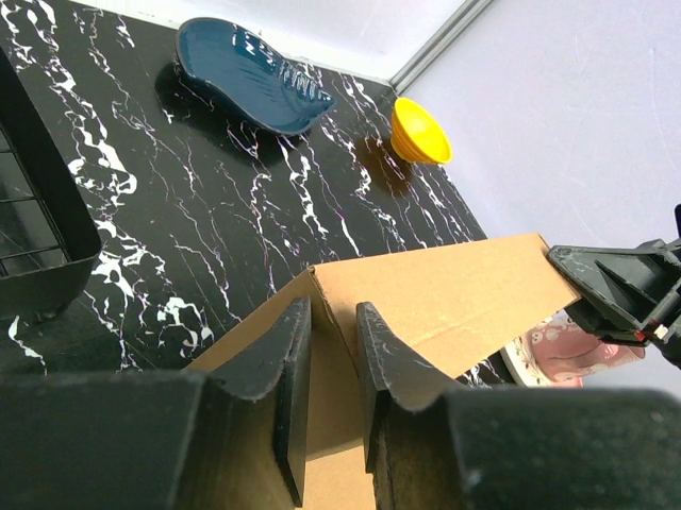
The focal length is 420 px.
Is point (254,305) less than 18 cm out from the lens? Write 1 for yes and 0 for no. 0
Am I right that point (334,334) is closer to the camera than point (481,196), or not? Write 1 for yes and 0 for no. 1
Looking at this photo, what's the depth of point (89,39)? 37.3 cm
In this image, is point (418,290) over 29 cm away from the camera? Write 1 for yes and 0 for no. 0
